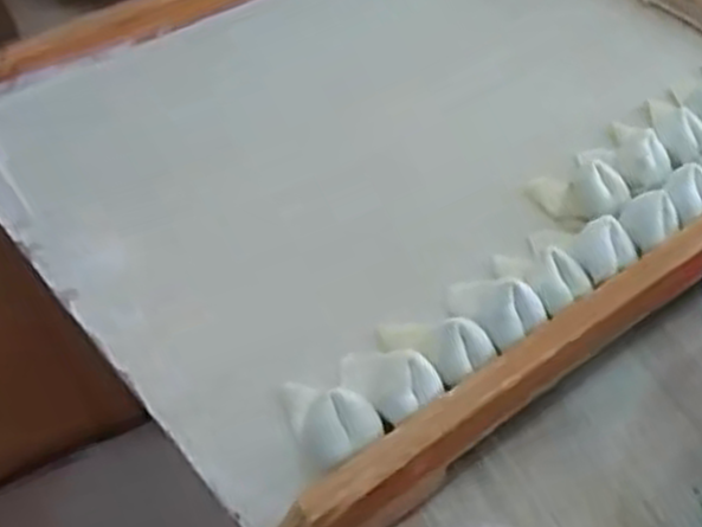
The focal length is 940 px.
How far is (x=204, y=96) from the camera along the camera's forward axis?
681 millimetres

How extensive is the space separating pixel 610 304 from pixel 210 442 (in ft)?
0.655

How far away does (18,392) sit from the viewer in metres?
1.211

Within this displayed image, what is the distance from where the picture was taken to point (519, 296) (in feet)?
1.457

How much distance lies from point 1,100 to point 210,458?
12.49 inches

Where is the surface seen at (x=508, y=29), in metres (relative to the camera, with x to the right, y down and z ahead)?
(0.110, -0.160, 0.650)

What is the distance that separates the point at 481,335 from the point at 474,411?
0.132ft

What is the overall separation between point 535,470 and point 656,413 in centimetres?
6.8

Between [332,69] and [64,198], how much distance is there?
0.630 feet

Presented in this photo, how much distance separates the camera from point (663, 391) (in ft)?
1.491

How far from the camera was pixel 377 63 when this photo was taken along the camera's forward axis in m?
0.665

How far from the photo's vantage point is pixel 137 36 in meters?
0.687

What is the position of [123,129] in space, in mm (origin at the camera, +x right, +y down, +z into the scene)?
(-142, -85, 663)

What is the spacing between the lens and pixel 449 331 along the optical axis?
44.1 cm

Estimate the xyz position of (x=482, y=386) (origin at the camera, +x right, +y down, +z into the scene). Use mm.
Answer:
(61, 56, 424)

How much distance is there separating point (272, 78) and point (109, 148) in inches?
4.60

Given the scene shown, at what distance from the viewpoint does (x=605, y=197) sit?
1.635ft

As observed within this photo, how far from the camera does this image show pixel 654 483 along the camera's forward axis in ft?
1.386
